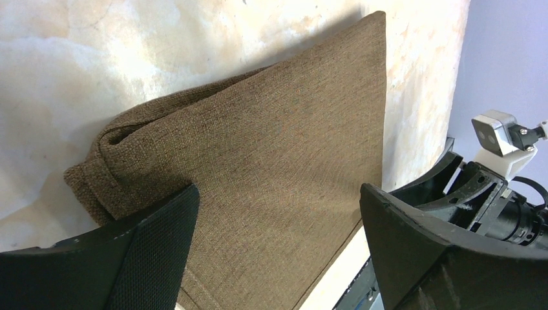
**What's the depth to point column 196, row 241?**
Approx. 16.0cm.

**What distance separates point column 338, row 134 from the camera?**
Approx. 24.0cm.

**How far is point column 277, row 128 from me, looking through this camera?**
Approx. 18.1cm.

**Which is farther from the spot the photo was taken from, point column 251, row 153 or point column 220, row 35?**
Point column 251, row 153.

**Give me the direct distance from point column 338, row 134 to point column 220, row 35.**
Approx. 13.4cm.

**At what distance from the camera does point column 83, row 272 appear?**
Approx. 6.2cm.

**distance camera point column 110, row 159**
Approx. 11.1cm.

